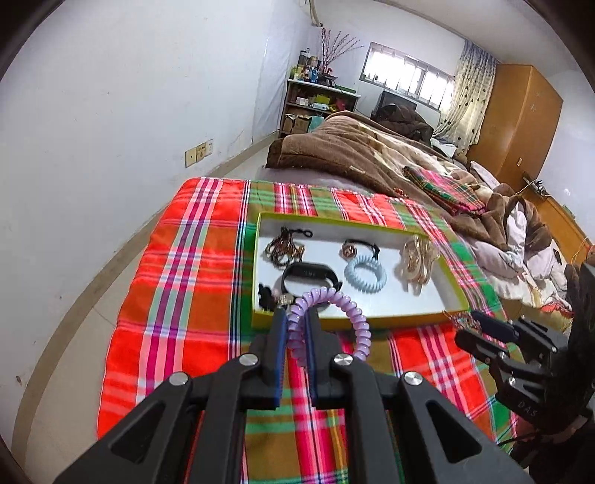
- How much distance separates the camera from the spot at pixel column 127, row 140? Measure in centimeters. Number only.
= 57.3
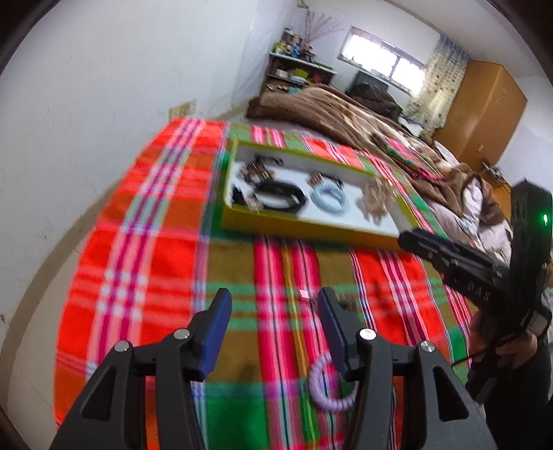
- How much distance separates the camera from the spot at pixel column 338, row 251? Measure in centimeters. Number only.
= 23.0
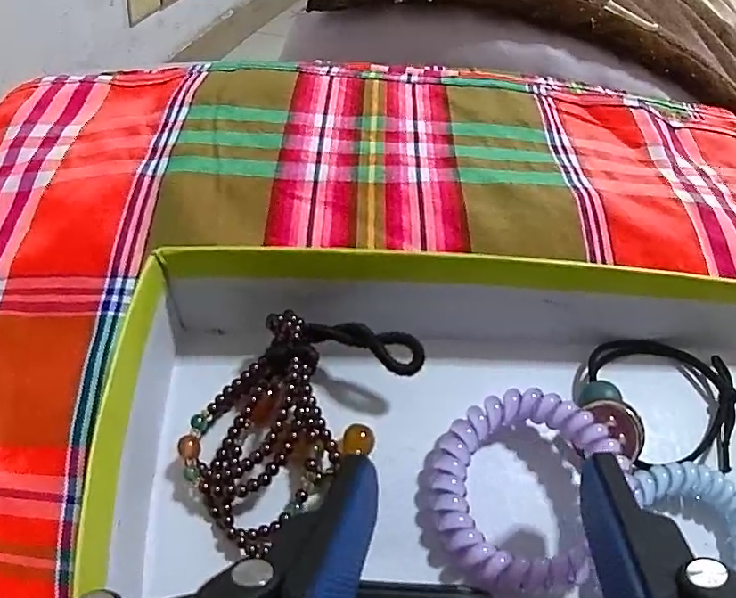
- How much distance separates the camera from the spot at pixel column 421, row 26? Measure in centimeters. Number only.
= 32.3
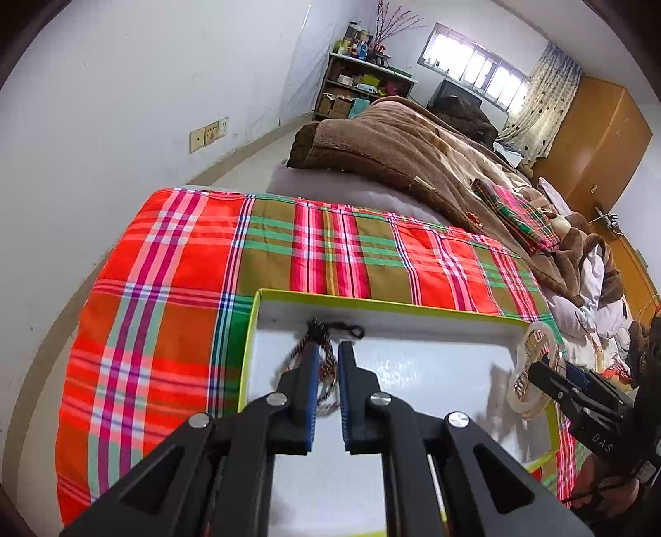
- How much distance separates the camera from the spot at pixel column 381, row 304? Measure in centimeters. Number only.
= 17.5
